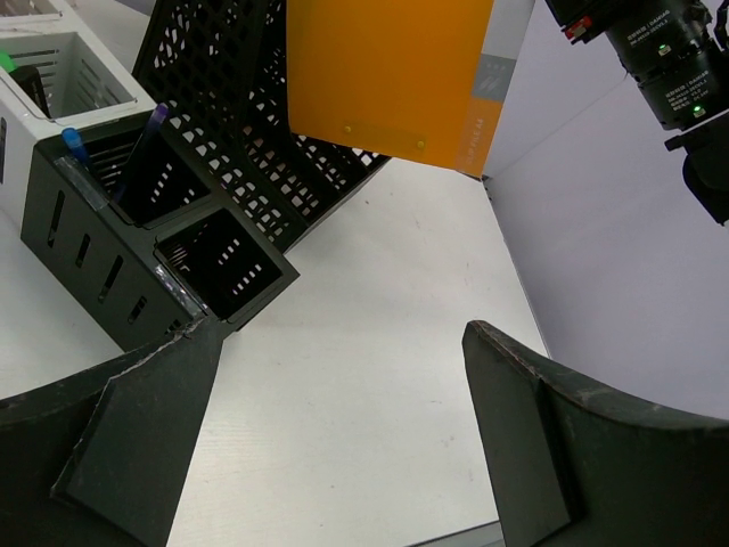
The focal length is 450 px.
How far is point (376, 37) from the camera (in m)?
0.443
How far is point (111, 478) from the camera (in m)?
0.087
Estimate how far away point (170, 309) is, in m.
0.325
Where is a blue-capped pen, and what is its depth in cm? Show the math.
Location: (75, 143)
Edges: (66, 128), (85, 165)
Size in the image = √((85 - 66)² + (165 - 128)²) = 42 px
Actual size ≈ 2.8 cm
Distance = focal length × actual size / size in the image = 450 × 2.8 / 42 = 30.0 cm
